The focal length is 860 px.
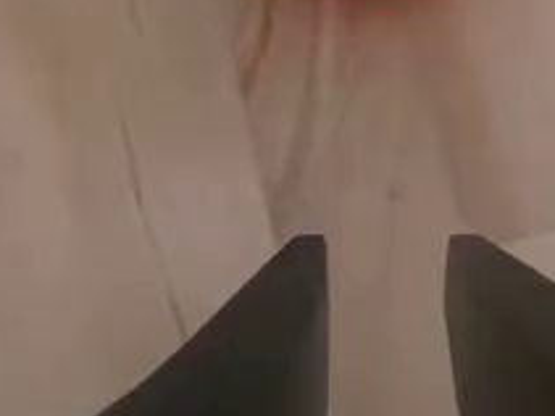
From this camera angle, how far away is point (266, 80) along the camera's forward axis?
215mm

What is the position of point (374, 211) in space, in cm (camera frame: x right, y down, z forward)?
(2.4, 0.1, 21.2)

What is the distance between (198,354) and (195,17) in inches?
6.13

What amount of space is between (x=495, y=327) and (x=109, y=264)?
0.444ft

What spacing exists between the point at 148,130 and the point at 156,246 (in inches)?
1.13

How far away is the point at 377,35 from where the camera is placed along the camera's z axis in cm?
21.9

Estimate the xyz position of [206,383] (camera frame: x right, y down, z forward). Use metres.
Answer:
(-0.005, 0.014, 0.069)

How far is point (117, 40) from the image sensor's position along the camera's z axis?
0.215 meters

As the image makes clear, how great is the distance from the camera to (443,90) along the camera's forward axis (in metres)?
0.218

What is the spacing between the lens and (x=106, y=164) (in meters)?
0.210

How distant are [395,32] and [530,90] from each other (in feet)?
0.126

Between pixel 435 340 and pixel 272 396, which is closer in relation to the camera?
pixel 272 396

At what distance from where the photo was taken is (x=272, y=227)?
21.0 cm

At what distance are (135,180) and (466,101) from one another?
86 mm

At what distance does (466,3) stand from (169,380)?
0.578 feet

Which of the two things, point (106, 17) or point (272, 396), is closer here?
point (272, 396)

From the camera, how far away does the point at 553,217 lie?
0.215m

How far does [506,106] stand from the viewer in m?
0.218

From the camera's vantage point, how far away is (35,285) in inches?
8.09

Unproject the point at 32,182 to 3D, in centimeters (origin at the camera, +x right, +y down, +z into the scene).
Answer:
(-5.9, -0.6, 20.9)
